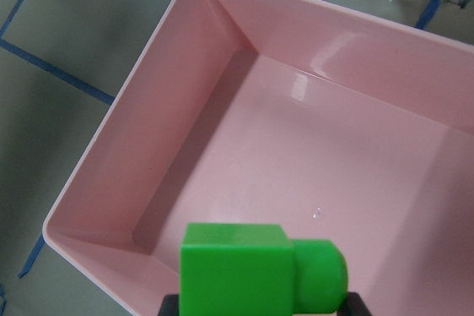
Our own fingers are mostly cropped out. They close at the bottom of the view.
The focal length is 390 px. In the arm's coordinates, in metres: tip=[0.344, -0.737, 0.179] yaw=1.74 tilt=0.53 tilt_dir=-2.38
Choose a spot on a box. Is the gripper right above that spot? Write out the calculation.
Box: pixel (136, 137)
Spot straight below the gripper: (259, 312)
Gap right in the image ~ -0.129 m
Gap up in the image ~ 0.140 m
Image right, in the arm's axes = (cos(yaw), sin(yaw)) = (cos(1.74), sin(1.74)) = (-0.168, 0.986)
Image up, in the arm's axes = (-sin(yaw), cos(yaw)) = (-0.986, -0.168)
Move = gap right * image right + gap up * image up = -0.129 * (-0.168, 0.986) + 0.140 * (-0.986, -0.168) = (-0.116, -0.151) m
New position = tip + move = (0.344, -0.737) + (-0.116, -0.151) = (0.228, -0.888) m
Distance to move = sqrt((-0.116)**2 + (-0.151)**2) = 0.190 m
Lined up (within 0.02 m)? 0.190 >= 0.02, so no
